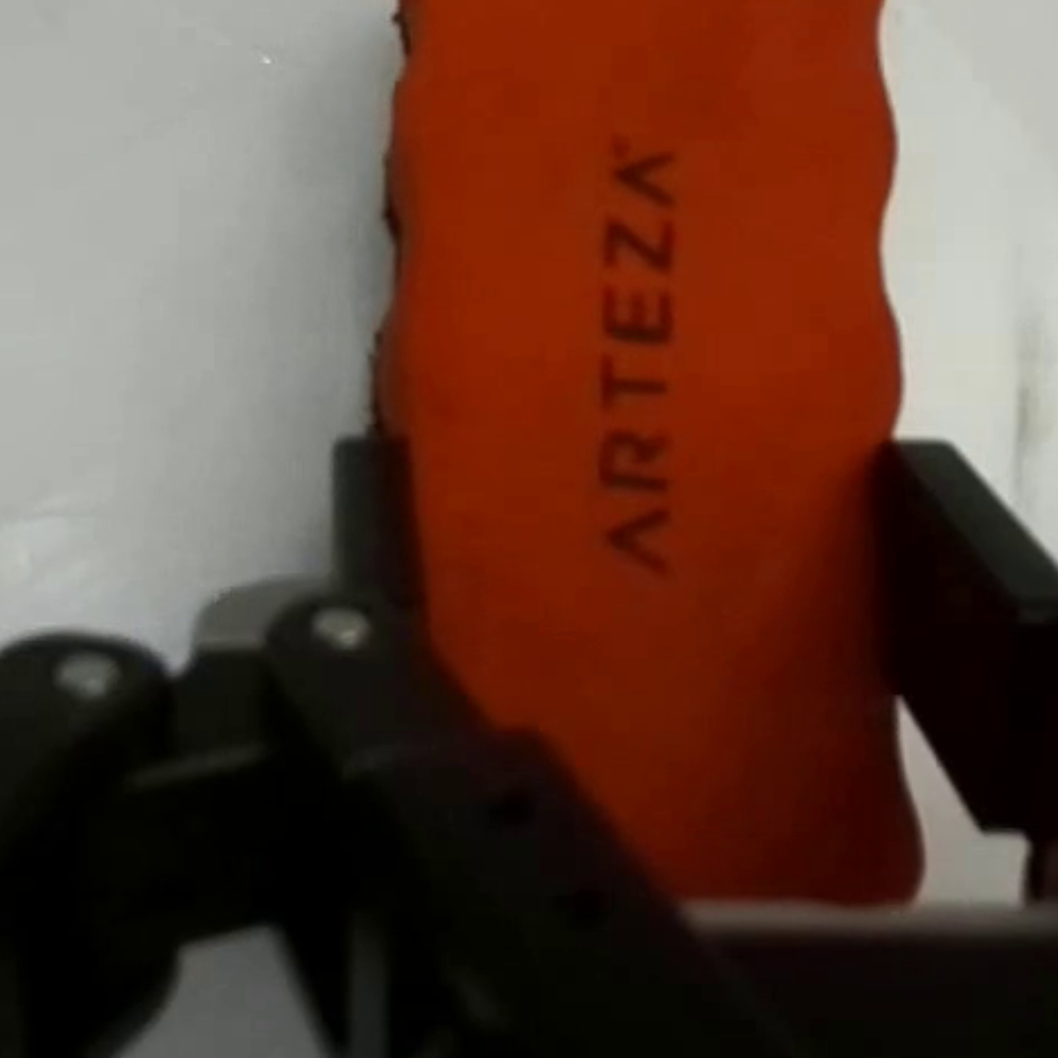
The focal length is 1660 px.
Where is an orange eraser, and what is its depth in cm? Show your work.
Position in the image: (650, 285)
Edges: (377, 400), (900, 382)
Span in pixels = sqrt((900 - 377)**2 + (400 - 382)**2) = 523 px
Physical span ~ 5.3 cm
Depth = focal length * physical span / span in pixels = 1660 * 5.3 / 523 = 16.8 cm
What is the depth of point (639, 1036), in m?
0.076
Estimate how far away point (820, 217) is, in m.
0.170
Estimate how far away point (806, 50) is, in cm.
17.4
